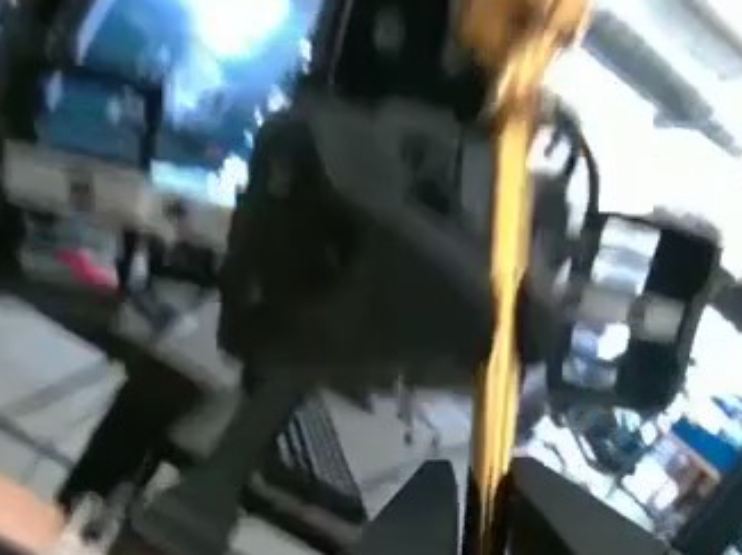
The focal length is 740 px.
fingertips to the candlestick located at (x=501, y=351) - 2.0 cm
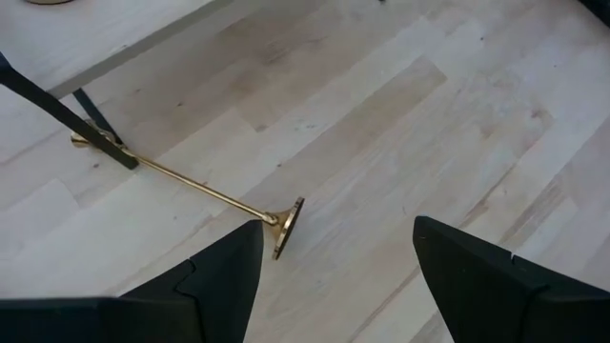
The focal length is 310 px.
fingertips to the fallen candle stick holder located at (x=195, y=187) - 26.4 cm
